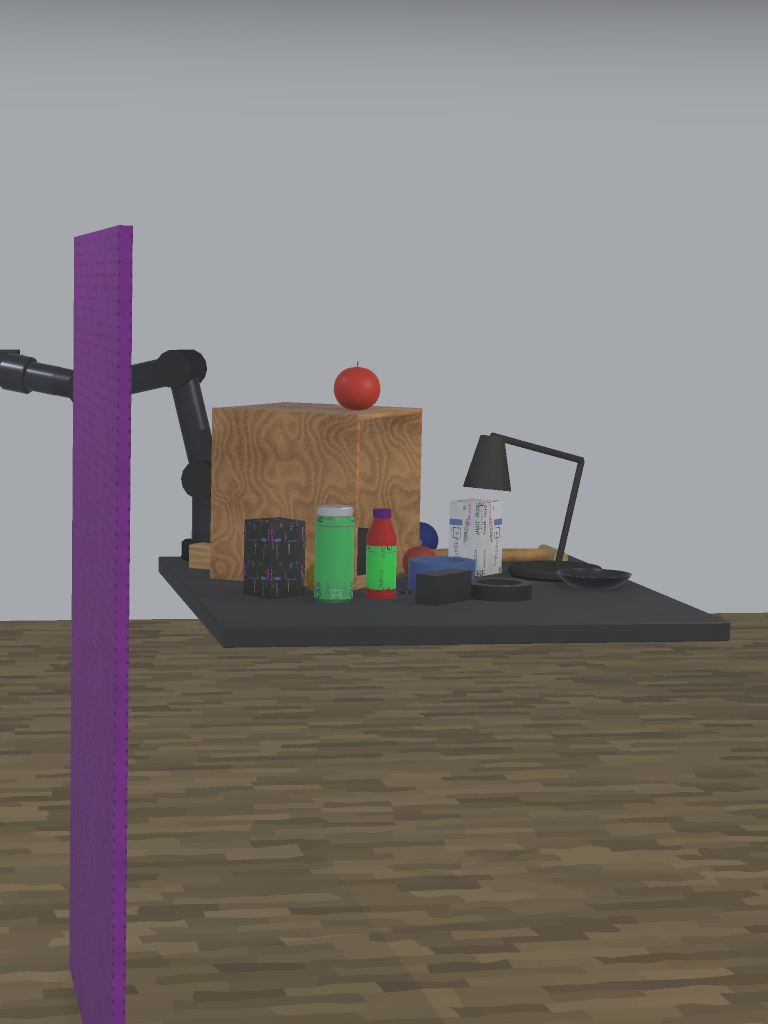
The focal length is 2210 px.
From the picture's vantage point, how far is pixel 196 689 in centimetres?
692.9

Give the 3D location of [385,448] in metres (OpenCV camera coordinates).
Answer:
(0.003, -0.111, 3.876)

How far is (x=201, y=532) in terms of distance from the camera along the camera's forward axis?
397.9 centimetres

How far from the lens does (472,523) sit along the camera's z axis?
3846mm

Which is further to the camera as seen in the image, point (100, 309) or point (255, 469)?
point (255, 469)

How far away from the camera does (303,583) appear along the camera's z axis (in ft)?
11.675

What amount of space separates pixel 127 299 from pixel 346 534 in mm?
574

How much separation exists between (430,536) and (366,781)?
1743mm

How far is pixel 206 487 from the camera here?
12.978ft

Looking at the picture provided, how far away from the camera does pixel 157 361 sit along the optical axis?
396.7cm

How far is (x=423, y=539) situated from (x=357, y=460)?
47.6 cm

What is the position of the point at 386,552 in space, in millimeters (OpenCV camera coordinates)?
(4, 65, 3536)

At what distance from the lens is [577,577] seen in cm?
367.7

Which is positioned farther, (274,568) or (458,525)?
(458,525)

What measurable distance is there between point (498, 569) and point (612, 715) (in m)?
2.837

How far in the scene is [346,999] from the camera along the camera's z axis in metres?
3.932
